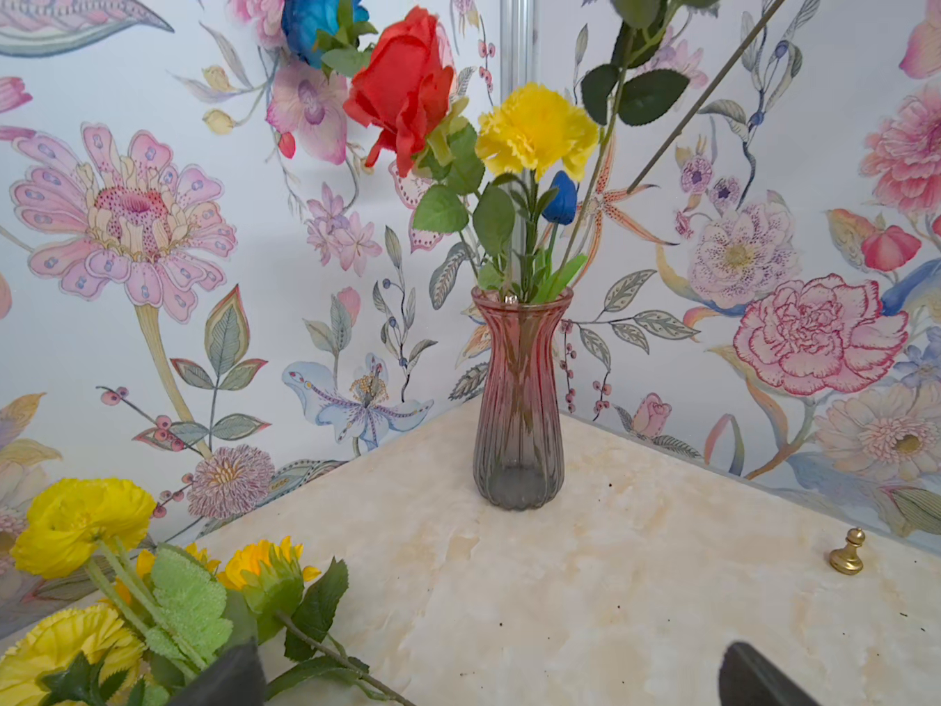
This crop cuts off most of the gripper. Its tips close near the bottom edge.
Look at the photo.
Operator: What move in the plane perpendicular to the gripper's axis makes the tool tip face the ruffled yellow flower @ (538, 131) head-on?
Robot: Right by 28 mm, up by 99 mm
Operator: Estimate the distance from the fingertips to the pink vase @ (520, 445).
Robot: 383 mm
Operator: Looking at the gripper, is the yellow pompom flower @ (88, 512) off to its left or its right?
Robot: Left
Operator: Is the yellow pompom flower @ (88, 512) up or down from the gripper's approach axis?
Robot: Down
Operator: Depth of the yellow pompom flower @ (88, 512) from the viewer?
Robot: 296 mm
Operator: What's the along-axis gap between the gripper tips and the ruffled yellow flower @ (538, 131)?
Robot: 264 mm
